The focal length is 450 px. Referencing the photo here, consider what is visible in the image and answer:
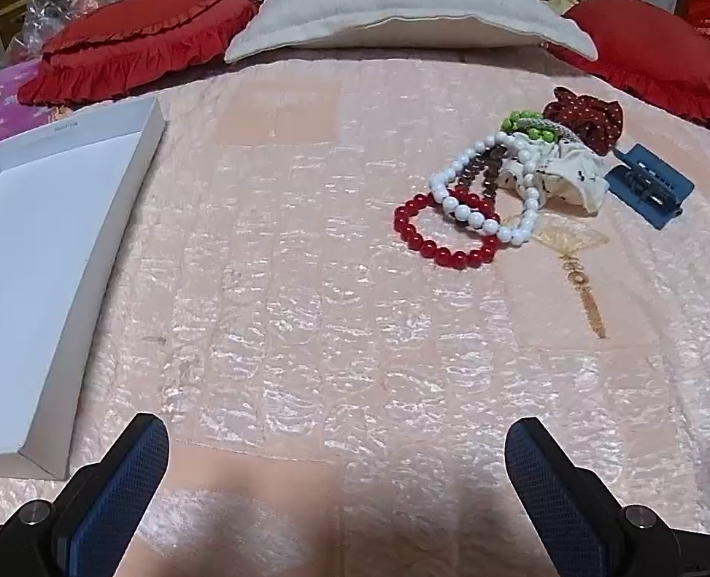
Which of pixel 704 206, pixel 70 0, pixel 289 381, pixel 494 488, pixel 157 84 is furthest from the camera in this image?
pixel 70 0

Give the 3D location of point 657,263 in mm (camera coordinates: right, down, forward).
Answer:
(202, -18, 250)

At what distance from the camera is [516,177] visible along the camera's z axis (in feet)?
0.922

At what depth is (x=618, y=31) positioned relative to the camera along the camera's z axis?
1.527ft

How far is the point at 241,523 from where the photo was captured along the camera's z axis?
0.505 feet

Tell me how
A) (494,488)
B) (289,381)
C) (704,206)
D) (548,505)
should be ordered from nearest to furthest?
1. (548,505)
2. (494,488)
3. (289,381)
4. (704,206)

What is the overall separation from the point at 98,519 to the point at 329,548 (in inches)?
4.17

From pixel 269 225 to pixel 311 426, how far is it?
13.5 cm

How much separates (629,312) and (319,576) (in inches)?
8.27

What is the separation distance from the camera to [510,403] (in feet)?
0.622

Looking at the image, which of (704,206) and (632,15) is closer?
(704,206)

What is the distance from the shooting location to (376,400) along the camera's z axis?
0.192 meters

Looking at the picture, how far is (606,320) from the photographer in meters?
0.220

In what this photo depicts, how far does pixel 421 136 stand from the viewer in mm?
345

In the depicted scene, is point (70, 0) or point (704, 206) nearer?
point (704, 206)

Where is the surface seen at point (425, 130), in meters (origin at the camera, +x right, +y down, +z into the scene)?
(0.059, -0.130, 0.351)

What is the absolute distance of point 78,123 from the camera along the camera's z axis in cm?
34.6

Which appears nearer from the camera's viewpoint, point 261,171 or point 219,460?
point 219,460

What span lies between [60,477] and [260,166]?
0.245m

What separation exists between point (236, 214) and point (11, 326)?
16.3 centimetres

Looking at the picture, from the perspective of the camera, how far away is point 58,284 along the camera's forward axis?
0.770 ft

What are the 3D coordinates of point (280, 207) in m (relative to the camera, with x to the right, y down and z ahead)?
(-0.048, -0.053, 0.284)

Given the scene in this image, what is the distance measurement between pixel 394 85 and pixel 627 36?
1.196 feet
